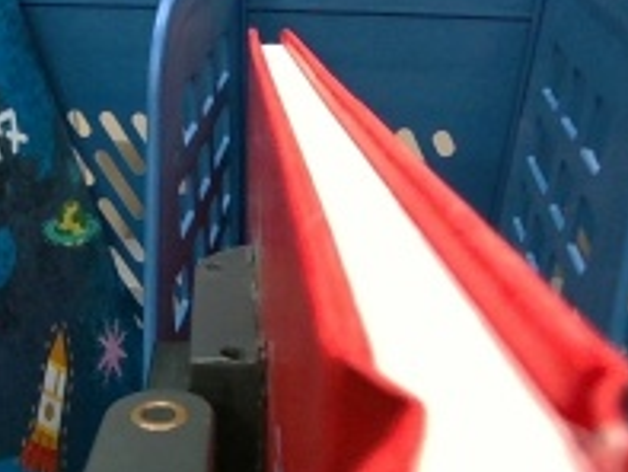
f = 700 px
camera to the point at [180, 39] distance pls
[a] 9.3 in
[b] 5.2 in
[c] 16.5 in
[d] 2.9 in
[b] 5.2 in
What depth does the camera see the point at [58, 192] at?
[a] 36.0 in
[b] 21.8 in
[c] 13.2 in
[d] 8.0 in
[d] 8.0 in
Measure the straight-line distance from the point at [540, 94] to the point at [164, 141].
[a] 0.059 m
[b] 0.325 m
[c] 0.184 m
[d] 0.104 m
[d] 0.104 m
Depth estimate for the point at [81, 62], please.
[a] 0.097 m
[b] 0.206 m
[b] 0.206 m
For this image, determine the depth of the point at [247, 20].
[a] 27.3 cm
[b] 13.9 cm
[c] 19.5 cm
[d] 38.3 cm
[c] 19.5 cm
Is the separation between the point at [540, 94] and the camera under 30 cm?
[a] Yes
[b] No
[a] Yes
